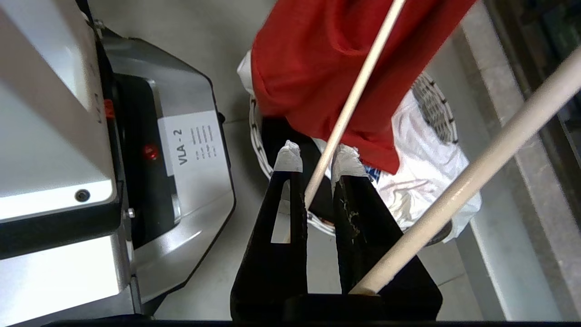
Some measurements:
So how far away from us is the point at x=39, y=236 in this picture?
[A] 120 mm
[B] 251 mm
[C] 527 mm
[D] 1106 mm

B

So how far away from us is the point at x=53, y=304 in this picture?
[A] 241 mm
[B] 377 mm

A

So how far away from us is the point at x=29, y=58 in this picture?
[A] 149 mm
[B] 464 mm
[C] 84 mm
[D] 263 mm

A

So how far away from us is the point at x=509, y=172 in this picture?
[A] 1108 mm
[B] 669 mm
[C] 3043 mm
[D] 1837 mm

B

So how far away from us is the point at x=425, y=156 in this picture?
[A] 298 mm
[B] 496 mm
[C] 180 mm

B

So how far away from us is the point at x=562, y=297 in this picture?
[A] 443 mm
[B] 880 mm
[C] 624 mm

C

